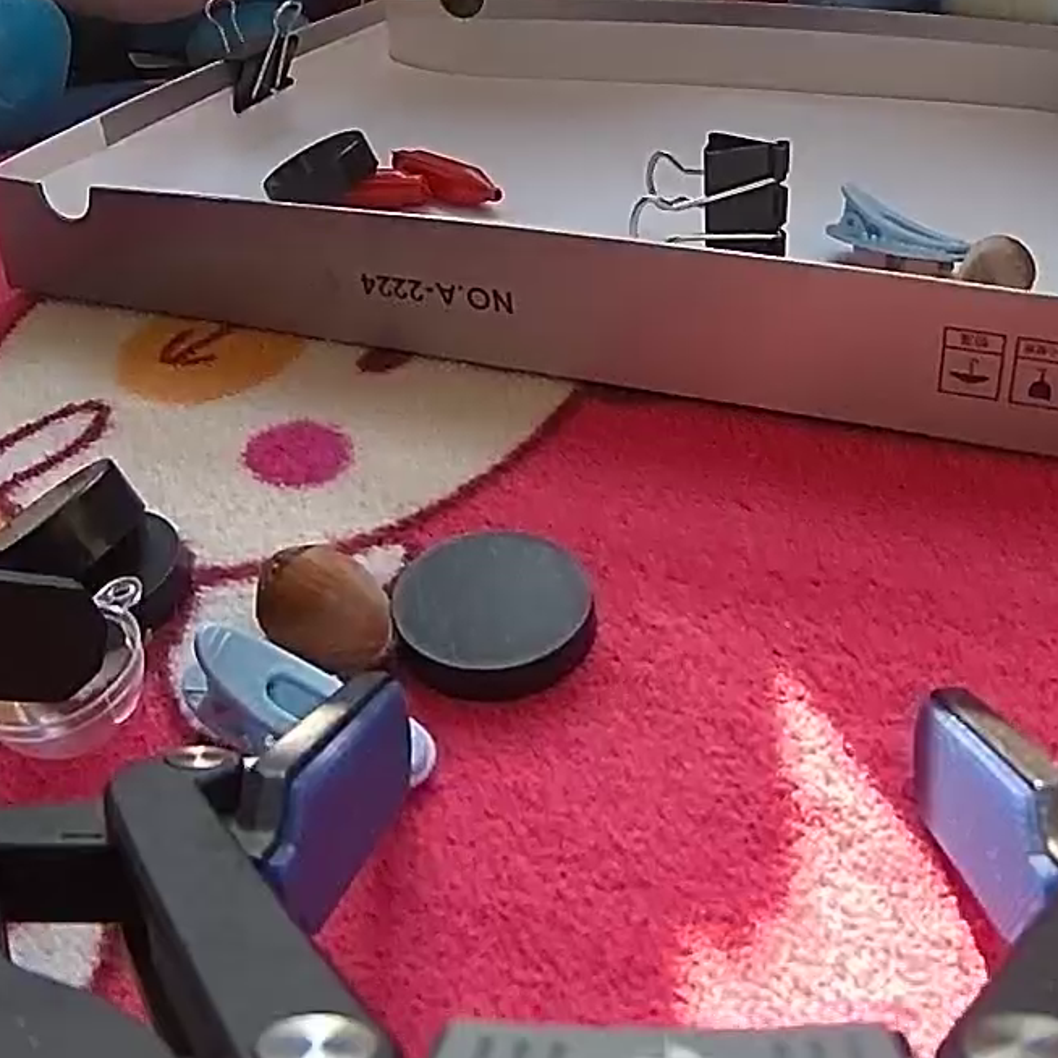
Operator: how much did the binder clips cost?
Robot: Can't tell price from a photo.
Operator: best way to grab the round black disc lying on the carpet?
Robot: Close the jaws on opposite sides of its rim, keeping clear of the items crowding its left side.
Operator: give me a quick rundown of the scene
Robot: An open gripper with blue-purple pads is over a bright pink carpet with a cream patterned area. Small items, including a black disc, a brown rounded object and a blue clip, sit on the carpet to the left. Behind them is a shallow box with binder clips, a red item and another blue clip inside.
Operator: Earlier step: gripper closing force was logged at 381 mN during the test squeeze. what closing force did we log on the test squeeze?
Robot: The logged closing force was 381 mN.
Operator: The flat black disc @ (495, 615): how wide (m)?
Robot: 0.033
